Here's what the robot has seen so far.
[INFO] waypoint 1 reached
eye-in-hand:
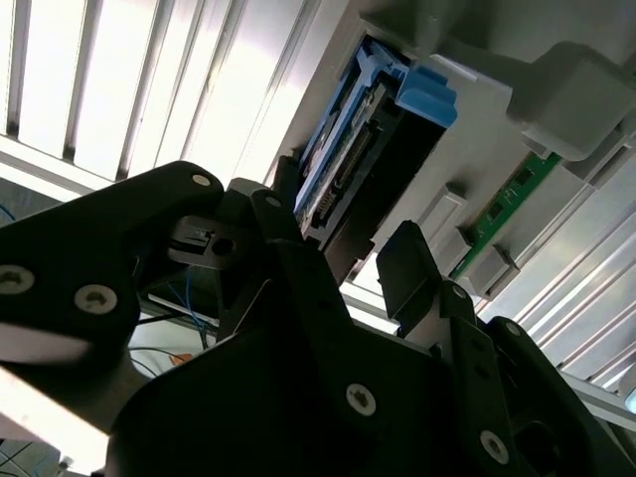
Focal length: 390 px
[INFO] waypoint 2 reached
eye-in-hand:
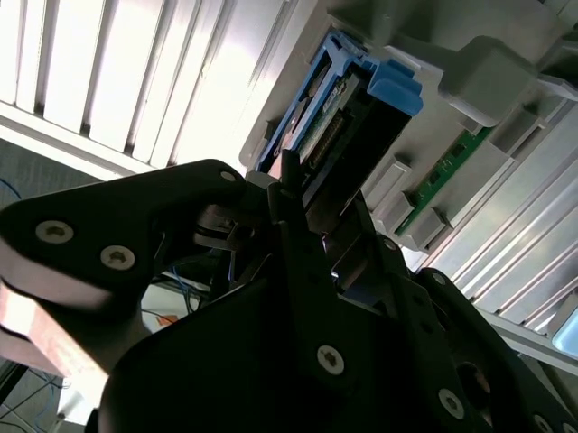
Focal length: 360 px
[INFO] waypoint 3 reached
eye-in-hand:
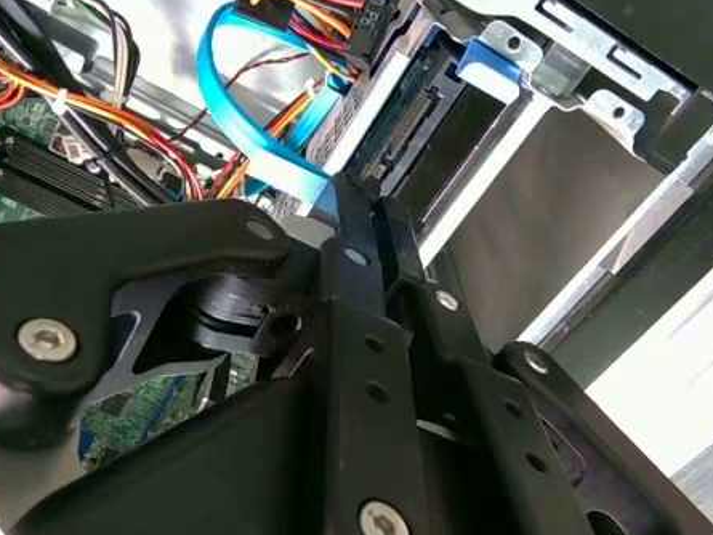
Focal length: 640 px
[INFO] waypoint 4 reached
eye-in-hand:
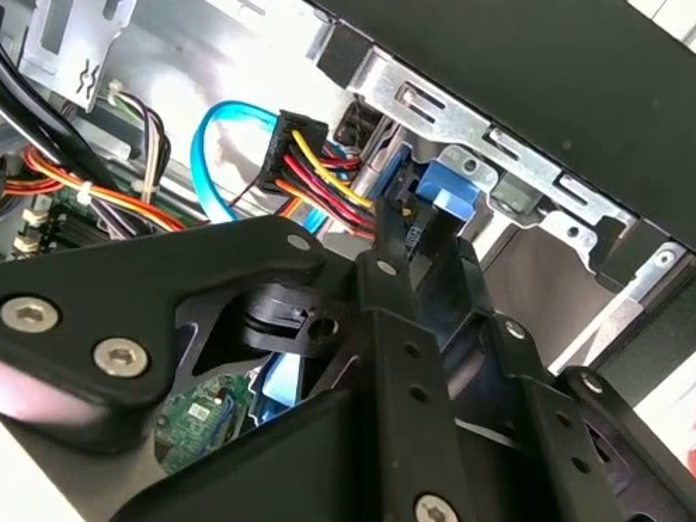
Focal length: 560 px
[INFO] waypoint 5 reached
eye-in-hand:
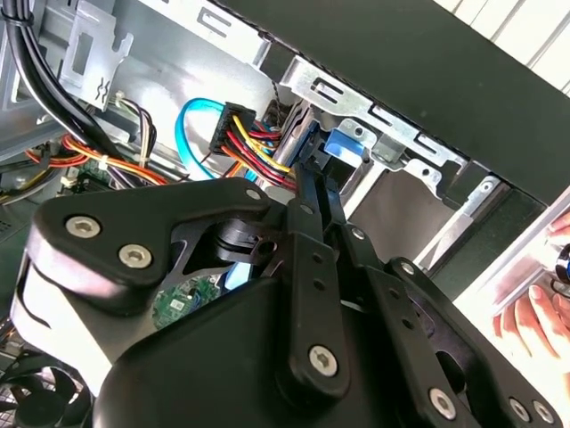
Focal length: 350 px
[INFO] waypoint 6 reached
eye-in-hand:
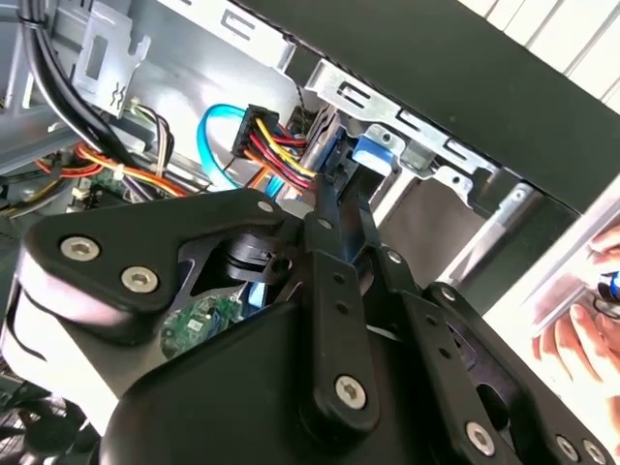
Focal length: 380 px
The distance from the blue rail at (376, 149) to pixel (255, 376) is 11.5cm.
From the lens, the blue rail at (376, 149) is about 15.8cm away.
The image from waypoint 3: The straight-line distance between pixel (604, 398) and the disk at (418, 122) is 32.9cm.
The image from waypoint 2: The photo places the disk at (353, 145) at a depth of 12.9cm.
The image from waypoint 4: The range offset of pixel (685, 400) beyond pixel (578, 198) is 22.1cm.
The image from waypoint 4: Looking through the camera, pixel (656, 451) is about 10.1cm away.
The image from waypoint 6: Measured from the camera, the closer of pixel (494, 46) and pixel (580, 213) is pixel (494, 46).
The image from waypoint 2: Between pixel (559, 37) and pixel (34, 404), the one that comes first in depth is pixel (559, 37).
